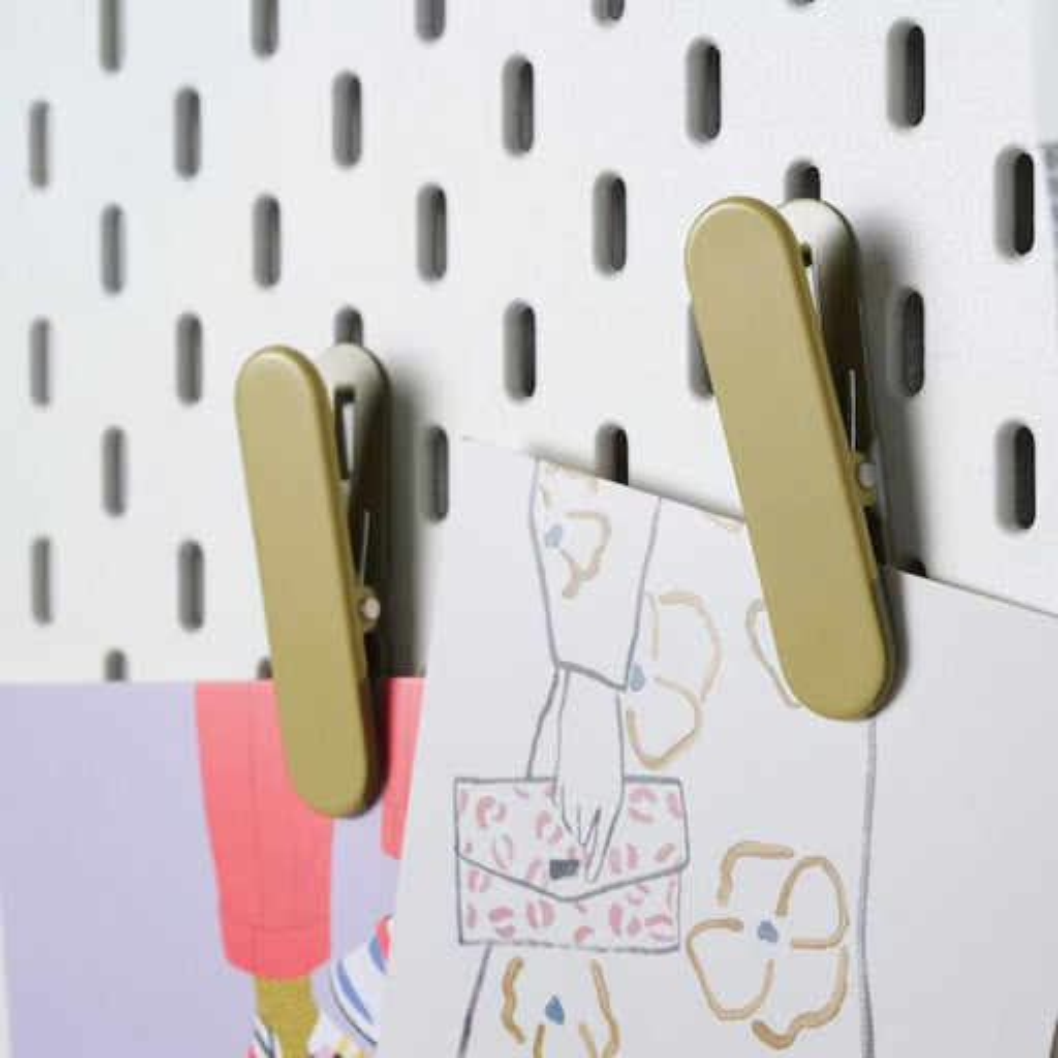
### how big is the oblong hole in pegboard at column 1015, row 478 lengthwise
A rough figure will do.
~15 mm

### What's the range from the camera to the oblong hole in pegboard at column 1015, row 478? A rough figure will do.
~434 mm

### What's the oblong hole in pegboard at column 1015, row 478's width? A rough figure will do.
~5 mm

